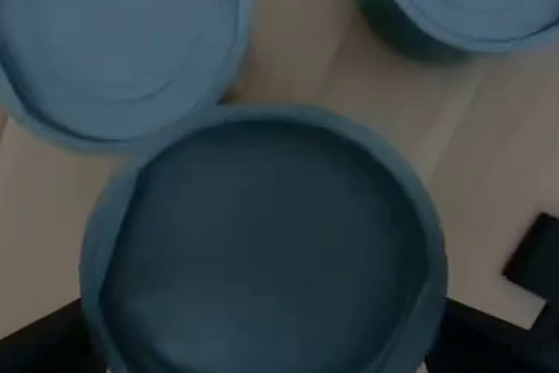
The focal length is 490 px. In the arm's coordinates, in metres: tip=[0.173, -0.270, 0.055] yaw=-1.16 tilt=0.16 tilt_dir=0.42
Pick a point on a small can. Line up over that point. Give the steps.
Small can: pixel (263, 267)
Going straight down, the gripper lands at: (272, 318)
Gap right in the picture ≈ -0.003 m
Gap up in the picture ≈ 0.016 m
Picture right, in the arm's axes = (cos(yaw), sin(yaw)) = (cos(-1.16), sin(-1.16)) = (0.399, -0.917)
Picture up, in the arm's axes = (-sin(yaw), cos(yaw)) = (0.917, 0.399)
Move = gap right × picture right + gap up × picture up = -0.003 × (0.399, -0.917) + 0.016 × (0.917, 0.399) = (0.013, 0.009) m
Goal = tip + move = (0.173, -0.270) + (0.013, 0.009) = (0.186, -0.261) m
Distance to move = √(0.013² + 0.009²) = 0.016 m
Already lined up (within 0.02 m)? 0.016 < 0.02, so yes
